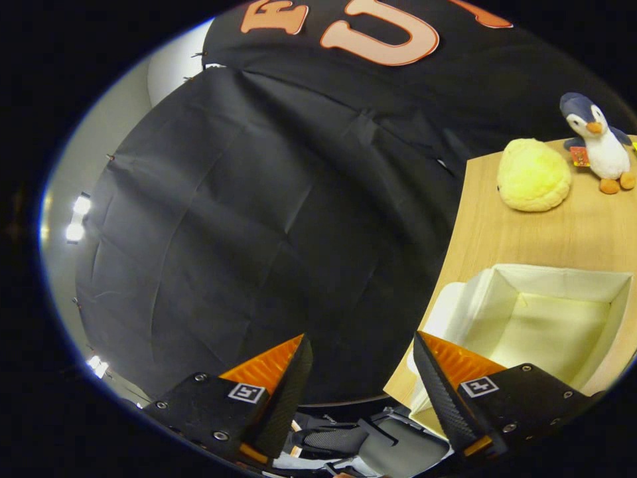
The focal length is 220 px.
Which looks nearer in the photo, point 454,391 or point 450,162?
point 454,391

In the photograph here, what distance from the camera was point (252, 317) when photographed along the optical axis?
0.692m

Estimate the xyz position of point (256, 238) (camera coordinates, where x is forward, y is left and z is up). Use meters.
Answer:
(0.709, 0.208, 0.003)

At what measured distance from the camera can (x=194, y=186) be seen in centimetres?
67.7

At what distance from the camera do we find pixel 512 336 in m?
0.202

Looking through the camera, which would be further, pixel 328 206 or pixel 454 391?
pixel 328 206

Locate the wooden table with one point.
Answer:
[563, 232]

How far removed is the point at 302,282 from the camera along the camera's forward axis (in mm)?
730

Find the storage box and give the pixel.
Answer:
(616, 299)

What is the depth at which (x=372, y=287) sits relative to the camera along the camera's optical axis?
2.613 feet

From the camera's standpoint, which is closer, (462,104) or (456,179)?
(462,104)

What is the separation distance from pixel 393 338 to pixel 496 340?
67.7 centimetres

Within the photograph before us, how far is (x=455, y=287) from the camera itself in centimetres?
39.8

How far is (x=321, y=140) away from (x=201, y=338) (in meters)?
0.964

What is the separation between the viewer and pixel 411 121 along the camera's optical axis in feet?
2.255

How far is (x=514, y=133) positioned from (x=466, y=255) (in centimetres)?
56.0

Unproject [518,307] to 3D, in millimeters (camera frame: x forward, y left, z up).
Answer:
(213, -303, -122)

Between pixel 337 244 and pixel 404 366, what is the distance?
502mm

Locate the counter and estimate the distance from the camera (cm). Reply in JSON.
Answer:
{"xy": [523, 232], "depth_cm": 28.8}

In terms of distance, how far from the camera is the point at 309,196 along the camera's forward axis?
743 millimetres
